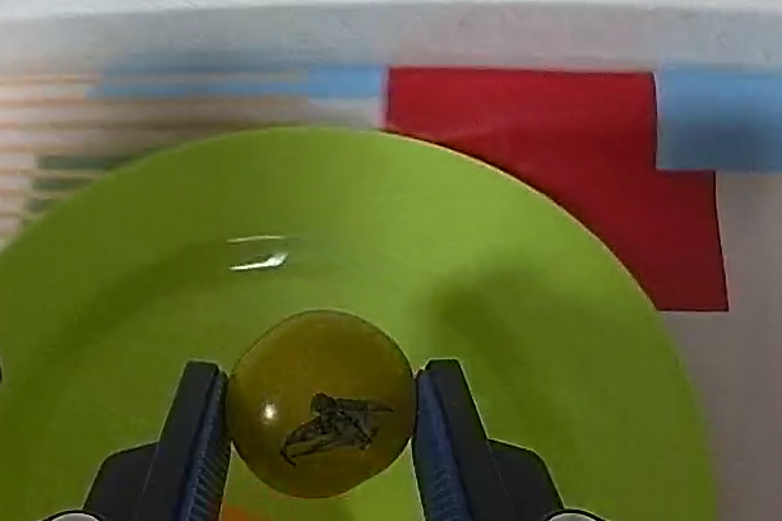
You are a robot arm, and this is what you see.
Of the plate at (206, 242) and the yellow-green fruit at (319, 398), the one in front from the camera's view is the yellow-green fruit.
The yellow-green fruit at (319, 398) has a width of 0.03 m.
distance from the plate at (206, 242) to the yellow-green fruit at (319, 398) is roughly 0.13 m
